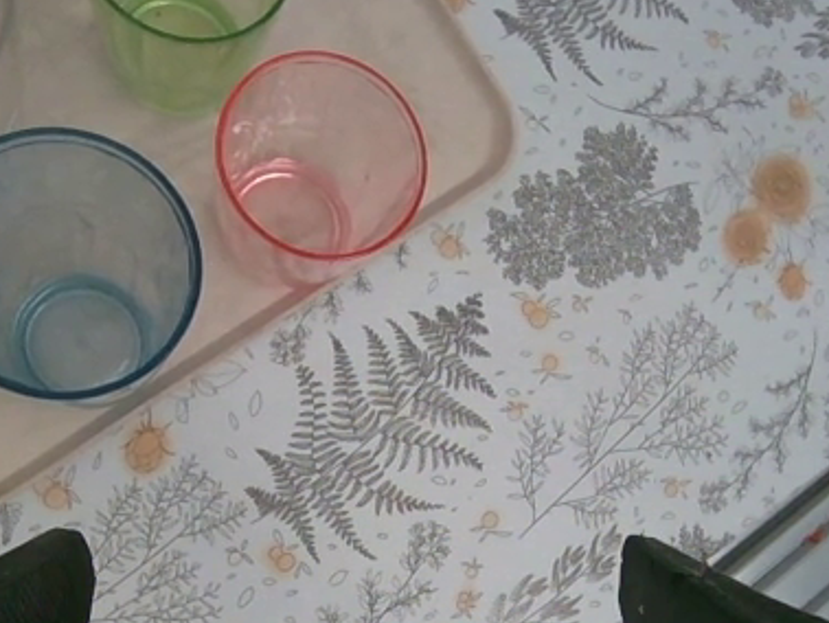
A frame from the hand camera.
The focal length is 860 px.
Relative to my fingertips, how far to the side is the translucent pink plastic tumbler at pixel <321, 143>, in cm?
left: 1.6 cm
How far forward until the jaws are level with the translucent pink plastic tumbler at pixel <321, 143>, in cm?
27.7 cm
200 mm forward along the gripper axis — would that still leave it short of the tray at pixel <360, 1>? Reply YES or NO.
YES
